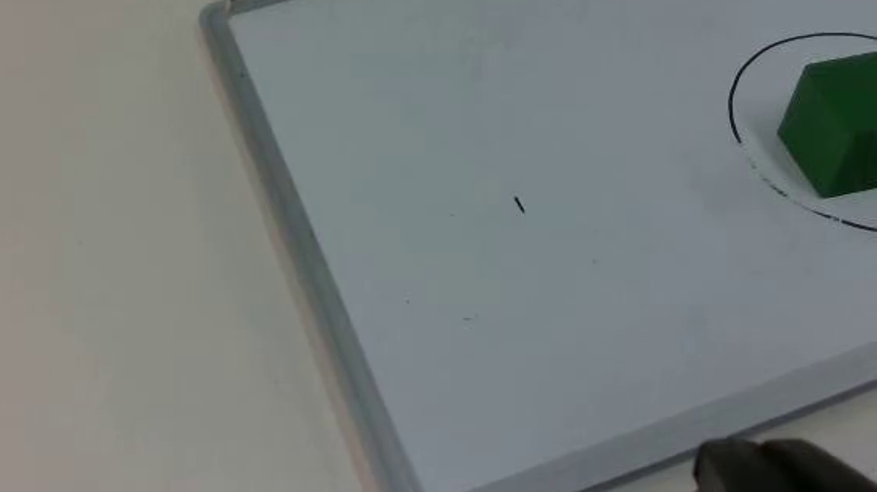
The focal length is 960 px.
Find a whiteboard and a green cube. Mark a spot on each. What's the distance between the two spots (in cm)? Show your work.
Whiteboard: at (574, 268), depth ≈ 48.3 cm
Green cube: at (830, 123), depth ≈ 48.2 cm
Gap across the image ≈ 14.5 cm
Depth gap = 48.3 - 48.2 = 0.1 cm
Distance = √(gap across the image² + depth gap²) = √(14.5² + 0.1²) = 14.5 cm
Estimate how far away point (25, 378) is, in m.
0.461
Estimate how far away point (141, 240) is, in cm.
51.3
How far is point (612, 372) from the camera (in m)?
0.444
